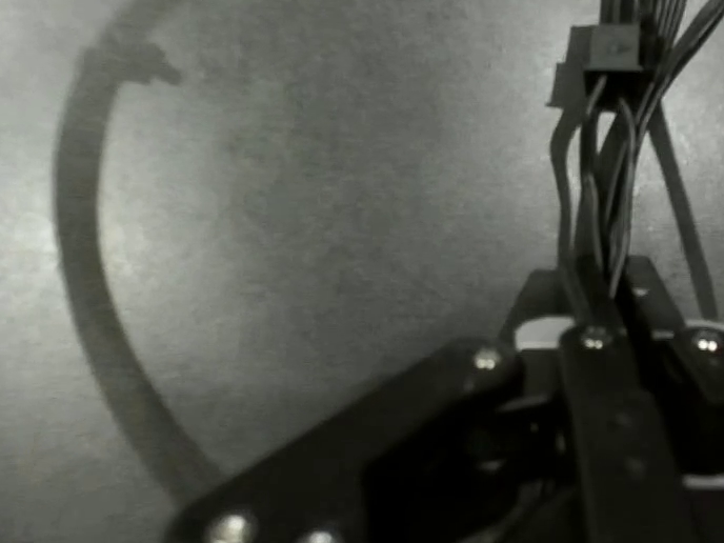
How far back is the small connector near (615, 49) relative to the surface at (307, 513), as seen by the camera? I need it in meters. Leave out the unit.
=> 0.065
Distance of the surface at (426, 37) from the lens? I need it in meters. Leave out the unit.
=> 0.184
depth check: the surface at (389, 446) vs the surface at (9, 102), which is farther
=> surface at (9, 102)
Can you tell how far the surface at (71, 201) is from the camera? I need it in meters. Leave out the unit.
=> 0.190
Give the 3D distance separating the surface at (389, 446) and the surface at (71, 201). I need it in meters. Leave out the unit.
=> 0.120
